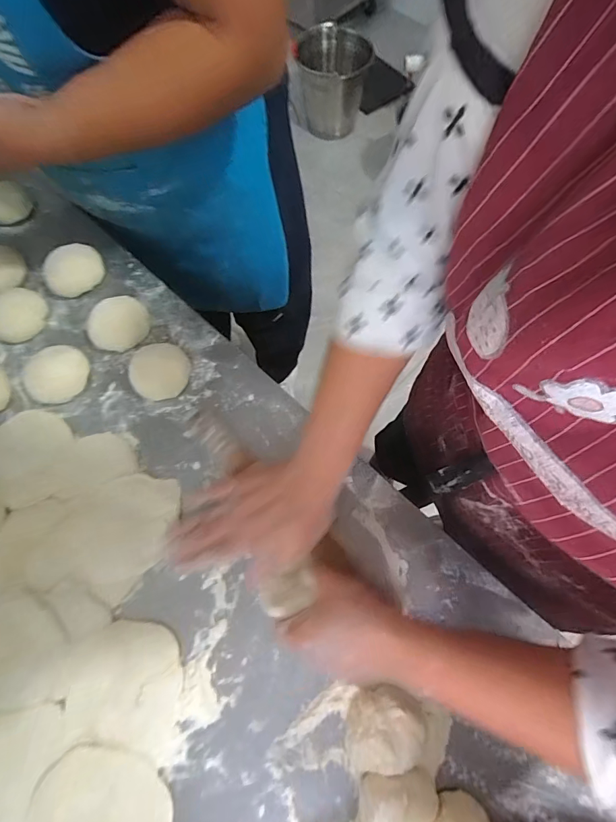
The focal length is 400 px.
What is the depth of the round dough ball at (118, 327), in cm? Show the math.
Edge pixels: (86, 324), (150, 324)
Physical span: about 7.7 cm
Span in the image = 150 - 86 = 64 px
Depth = focal length * physical span / span in the image = 400 * 7.7 / 64 = 48.1 cm
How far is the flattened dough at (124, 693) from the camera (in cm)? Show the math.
Edge pixels: (157, 623), (157, 765)
Physical span: about 12.6 cm
Span in the image = 765 - 623 = 142 px
Depth = focal length * physical span / span in the image = 400 * 12.6 / 142 = 35.5 cm
